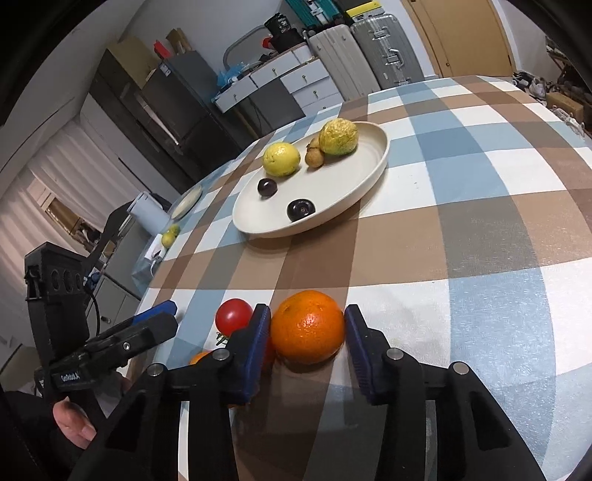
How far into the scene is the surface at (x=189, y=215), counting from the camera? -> around 82.1 centimetres
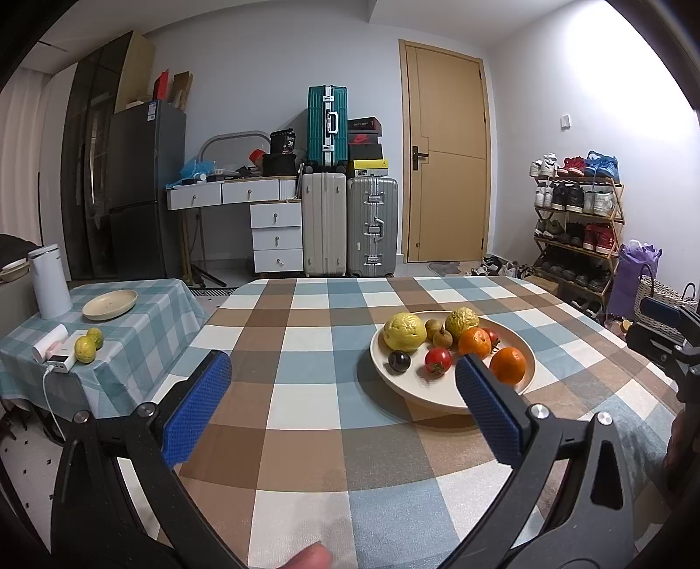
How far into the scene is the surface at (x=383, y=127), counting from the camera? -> around 214.4 centimetres
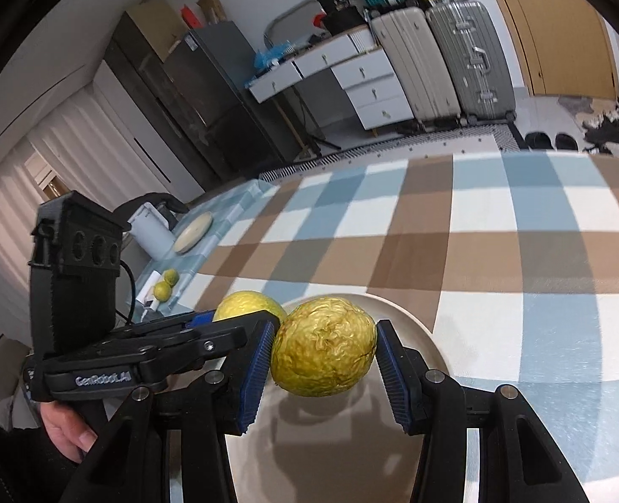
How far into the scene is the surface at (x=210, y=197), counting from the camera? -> around 264.8 centimetres
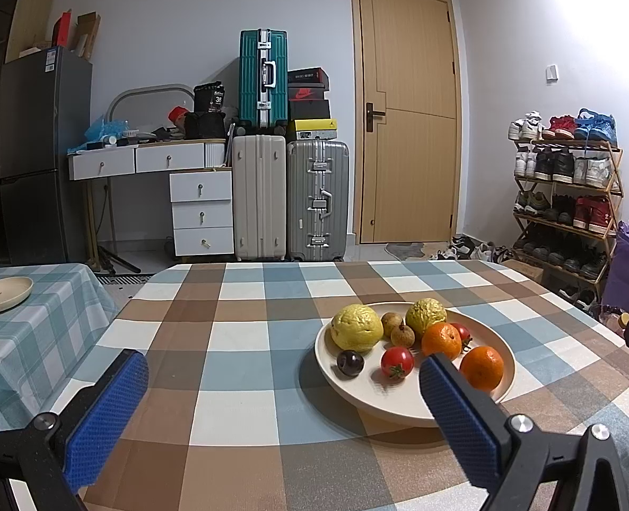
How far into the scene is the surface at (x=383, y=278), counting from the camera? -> around 55.2 centimetres
